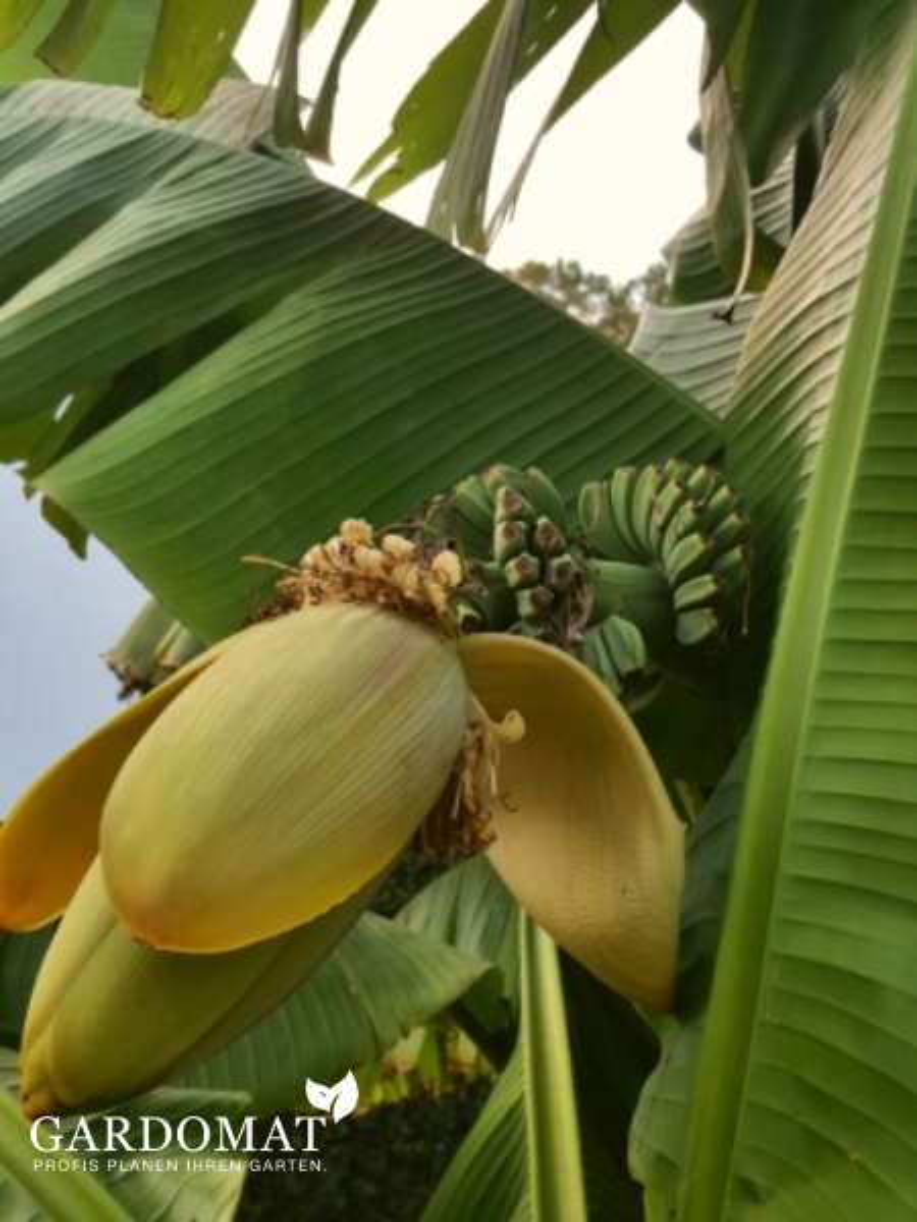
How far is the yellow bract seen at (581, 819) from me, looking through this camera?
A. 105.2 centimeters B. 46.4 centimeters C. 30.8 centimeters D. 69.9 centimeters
A
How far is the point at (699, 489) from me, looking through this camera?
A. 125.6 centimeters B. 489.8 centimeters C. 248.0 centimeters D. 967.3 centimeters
A
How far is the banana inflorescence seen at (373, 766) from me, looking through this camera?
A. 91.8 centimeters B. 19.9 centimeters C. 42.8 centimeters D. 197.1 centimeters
A
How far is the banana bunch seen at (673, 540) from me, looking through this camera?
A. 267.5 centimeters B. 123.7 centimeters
B
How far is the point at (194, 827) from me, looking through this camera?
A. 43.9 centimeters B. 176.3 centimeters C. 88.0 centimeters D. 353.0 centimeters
C
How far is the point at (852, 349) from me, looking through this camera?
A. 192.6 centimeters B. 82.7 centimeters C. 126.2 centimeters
C
